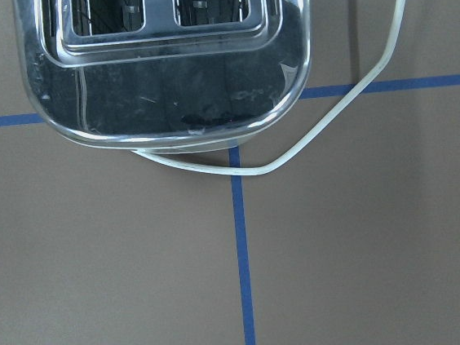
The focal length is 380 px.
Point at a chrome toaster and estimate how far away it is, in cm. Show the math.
Location: (159, 44)
Endpoints: (20, 62), (310, 62)
Size in pixels = 310 - 20 = 290 px
True size ≈ 15.0 cm
Depth = focal length × true size / size in pixels = 380 × 15.0 / 290 = 19.7 cm
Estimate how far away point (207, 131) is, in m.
0.192
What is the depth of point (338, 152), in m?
0.367
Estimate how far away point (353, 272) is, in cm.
36.2
